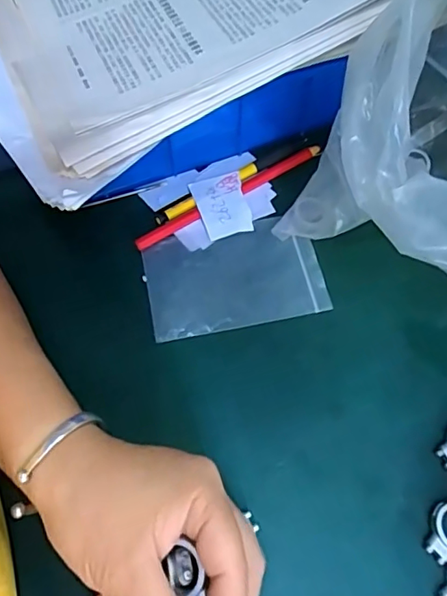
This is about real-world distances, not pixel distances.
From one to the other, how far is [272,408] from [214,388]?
0.04 m

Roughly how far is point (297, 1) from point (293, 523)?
316mm

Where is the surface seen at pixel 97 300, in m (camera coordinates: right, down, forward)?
(-0.091, 0.001, 0.369)

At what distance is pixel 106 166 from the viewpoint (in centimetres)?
28.6

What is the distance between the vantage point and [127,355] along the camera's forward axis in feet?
1.16

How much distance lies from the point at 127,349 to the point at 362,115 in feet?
0.70

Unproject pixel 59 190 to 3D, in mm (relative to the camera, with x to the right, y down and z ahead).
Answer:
(-93, -61, 286)

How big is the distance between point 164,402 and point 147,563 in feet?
0.43

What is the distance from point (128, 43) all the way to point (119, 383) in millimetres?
226

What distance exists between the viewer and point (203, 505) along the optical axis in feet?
0.76

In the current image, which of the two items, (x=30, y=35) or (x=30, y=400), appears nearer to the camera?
(x=30, y=400)

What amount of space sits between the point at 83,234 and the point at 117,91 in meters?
0.12

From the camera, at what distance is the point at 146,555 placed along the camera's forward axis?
218 mm

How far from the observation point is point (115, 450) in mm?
244

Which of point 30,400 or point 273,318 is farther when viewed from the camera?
point 273,318

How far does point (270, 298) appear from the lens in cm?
36.9

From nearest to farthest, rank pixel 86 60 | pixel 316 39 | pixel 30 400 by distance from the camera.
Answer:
pixel 30 400, pixel 316 39, pixel 86 60

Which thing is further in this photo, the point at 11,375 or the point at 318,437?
the point at 318,437

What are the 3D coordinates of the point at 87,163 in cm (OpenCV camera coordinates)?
(-7.7, -7.6, 28.3)

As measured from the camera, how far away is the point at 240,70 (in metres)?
0.29

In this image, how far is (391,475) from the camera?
1.065ft

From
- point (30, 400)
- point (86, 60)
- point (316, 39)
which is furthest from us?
point (86, 60)

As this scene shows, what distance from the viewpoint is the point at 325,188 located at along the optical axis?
38.4 cm
